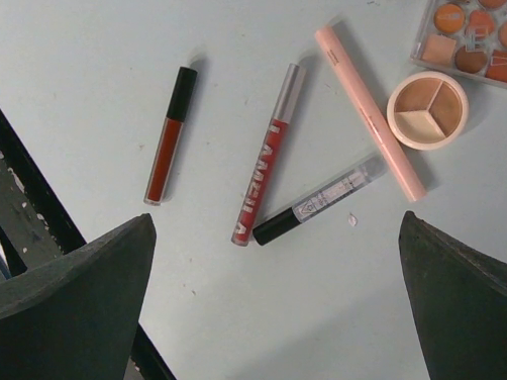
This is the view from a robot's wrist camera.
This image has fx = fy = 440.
If the red gloss tube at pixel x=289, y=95 were slid straight toward the round compact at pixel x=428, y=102, would it move left or right across the image? -> Right
Packing a shelf left to right in the order shown in the photo, does the red gloss tube go in before or after the round compact? -> Before
